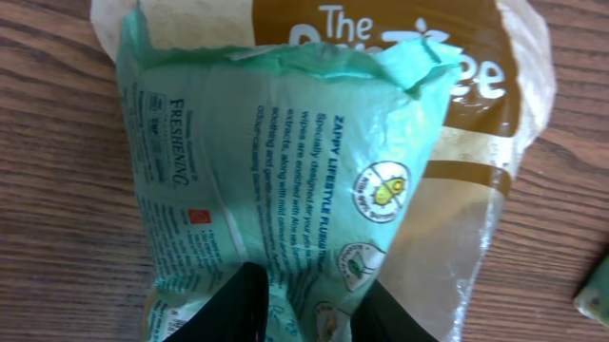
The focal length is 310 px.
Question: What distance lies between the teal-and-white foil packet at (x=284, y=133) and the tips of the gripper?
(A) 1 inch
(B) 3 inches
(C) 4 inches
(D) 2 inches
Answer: (D)

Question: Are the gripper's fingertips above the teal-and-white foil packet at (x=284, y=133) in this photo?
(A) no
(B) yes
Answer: (A)

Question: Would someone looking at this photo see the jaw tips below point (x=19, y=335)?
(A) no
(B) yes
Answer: (A)

